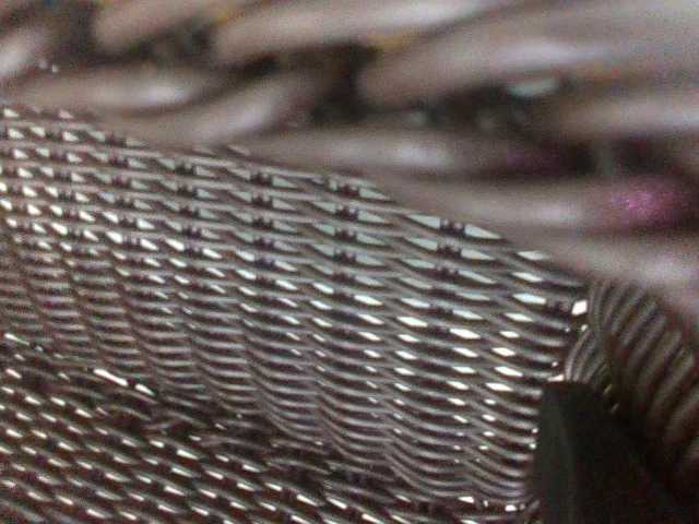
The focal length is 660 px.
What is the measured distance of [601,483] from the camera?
0.091 m

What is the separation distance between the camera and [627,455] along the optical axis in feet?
0.323

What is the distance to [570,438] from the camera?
0.103 meters

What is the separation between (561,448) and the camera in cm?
10.4

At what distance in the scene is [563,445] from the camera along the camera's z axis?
0.339 ft

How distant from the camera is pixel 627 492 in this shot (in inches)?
3.49
